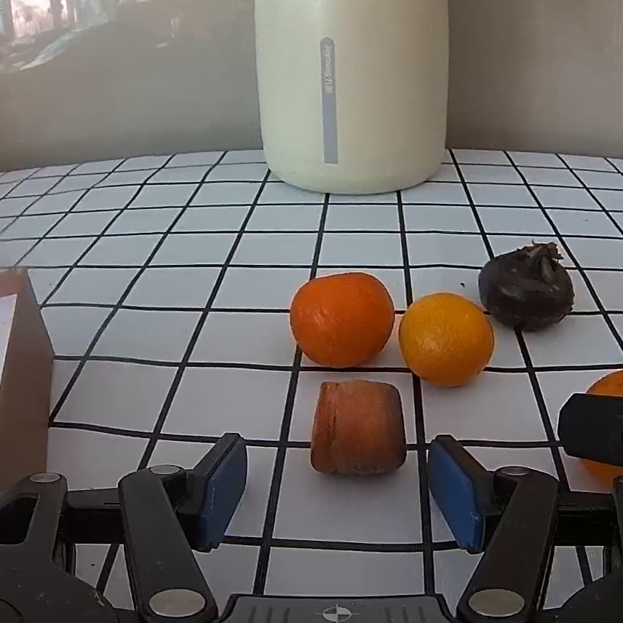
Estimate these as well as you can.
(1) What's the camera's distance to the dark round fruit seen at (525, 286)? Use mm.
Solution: About 224 mm
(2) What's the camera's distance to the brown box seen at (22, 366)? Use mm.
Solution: About 169 mm
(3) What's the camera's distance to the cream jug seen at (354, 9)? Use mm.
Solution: About 289 mm
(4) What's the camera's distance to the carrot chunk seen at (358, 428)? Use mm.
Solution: About 150 mm
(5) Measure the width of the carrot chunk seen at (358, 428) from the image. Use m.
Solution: About 0.026 m
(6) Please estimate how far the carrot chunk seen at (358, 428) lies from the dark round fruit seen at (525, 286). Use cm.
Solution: About 11.4 cm
